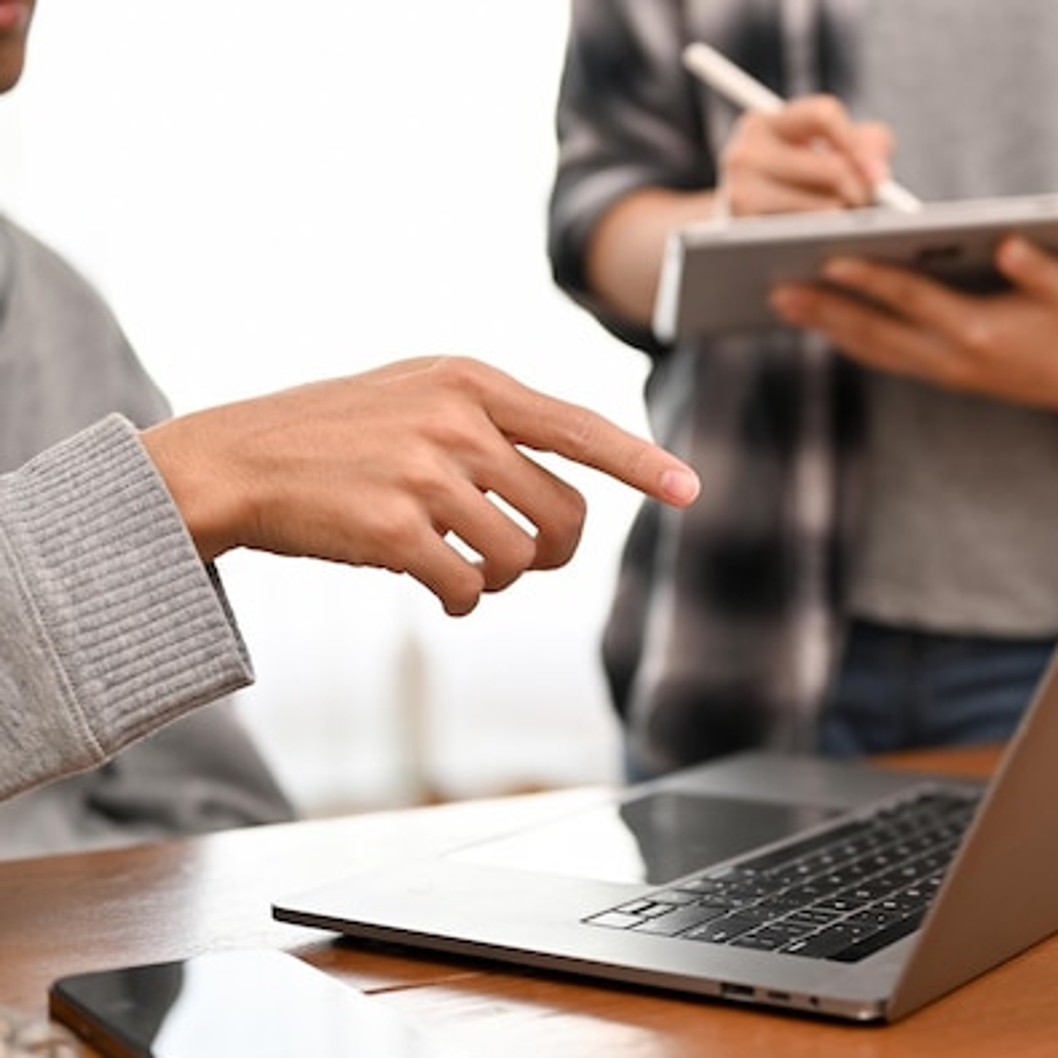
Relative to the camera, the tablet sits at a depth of 4.8 ft.
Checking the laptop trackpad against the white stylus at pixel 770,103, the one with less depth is the laptop trackpad.
